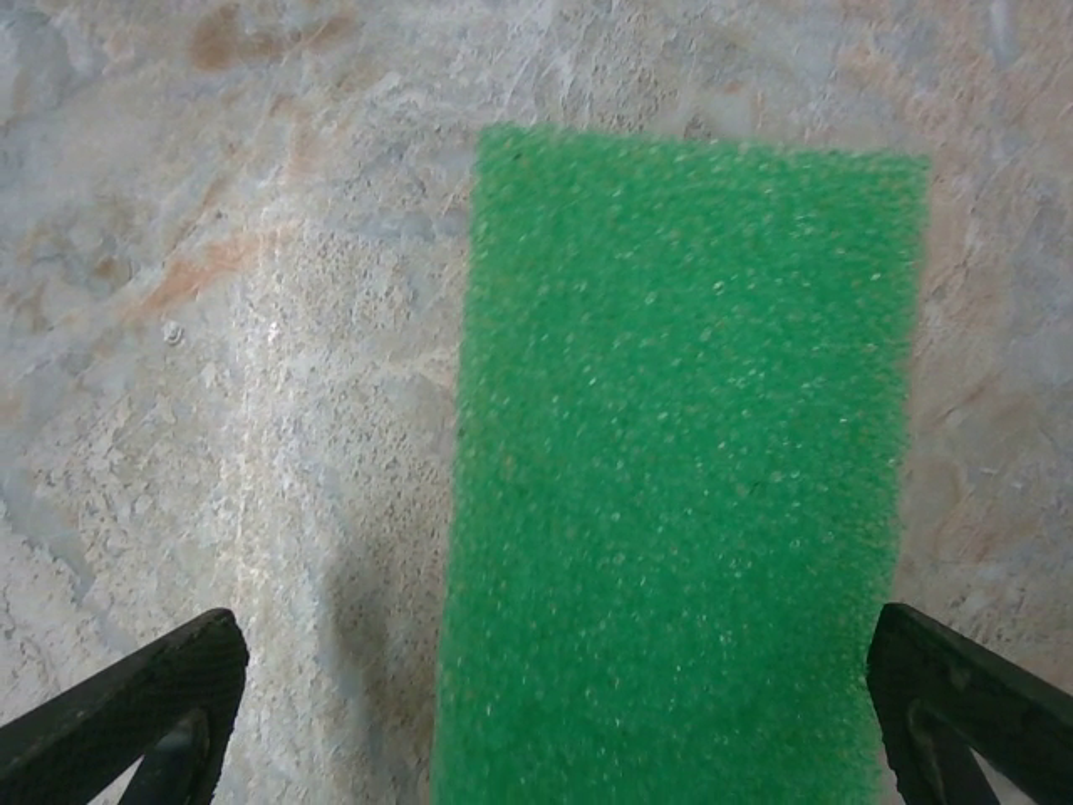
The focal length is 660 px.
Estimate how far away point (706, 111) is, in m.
0.117
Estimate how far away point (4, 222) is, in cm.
11.9
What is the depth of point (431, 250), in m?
0.118
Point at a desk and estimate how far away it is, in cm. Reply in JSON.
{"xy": [202, 252], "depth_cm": 11.8}
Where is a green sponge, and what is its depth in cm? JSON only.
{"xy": [671, 487], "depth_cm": 11.8}
